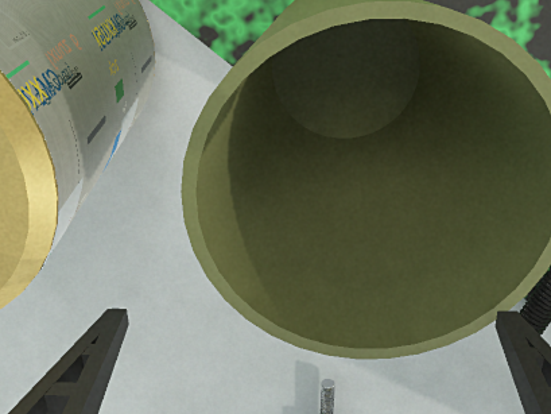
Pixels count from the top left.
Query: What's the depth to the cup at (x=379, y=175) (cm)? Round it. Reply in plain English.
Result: Looking through the camera, the cup at (x=379, y=175) is about 21 centimeters away.
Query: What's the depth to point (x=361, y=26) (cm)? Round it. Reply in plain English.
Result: Looking through the camera, point (x=361, y=26) is about 22 centimeters away.
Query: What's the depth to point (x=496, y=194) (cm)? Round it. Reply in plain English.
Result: Looking through the camera, point (x=496, y=194) is about 16 centimeters away.
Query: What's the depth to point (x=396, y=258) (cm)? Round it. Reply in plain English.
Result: Looking through the camera, point (x=396, y=258) is about 17 centimeters away.
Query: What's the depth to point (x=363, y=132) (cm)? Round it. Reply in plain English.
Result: Looking through the camera, point (x=363, y=132) is about 23 centimeters away.
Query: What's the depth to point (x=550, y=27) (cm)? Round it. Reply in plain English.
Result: Looking through the camera, point (x=550, y=27) is about 22 centimeters away.
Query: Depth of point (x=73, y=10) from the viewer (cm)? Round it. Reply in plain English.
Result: From the viewpoint of this photo, point (x=73, y=10) is 16 centimeters away.
